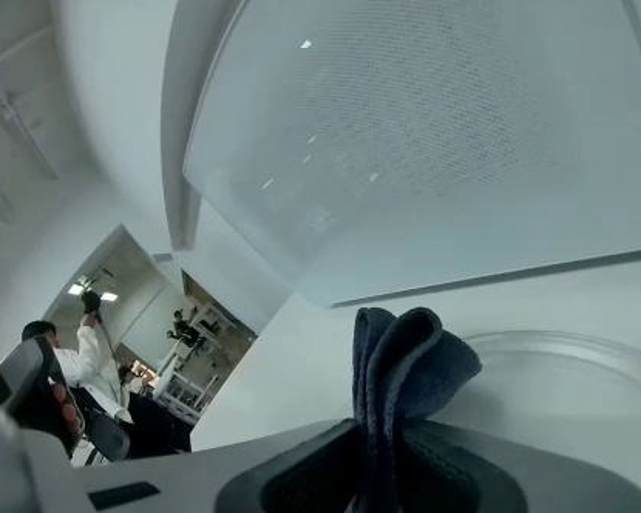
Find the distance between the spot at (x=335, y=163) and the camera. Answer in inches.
That's 6.4 inches.
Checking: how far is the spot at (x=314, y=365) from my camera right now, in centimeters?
27.9 centimeters from the camera.
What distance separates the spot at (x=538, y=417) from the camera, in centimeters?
It's 6.6 centimeters away.
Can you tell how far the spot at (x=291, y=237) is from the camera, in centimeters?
Close to 25.0 centimeters.
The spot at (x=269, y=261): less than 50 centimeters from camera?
Yes.
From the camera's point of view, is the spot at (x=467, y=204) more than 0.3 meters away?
No.
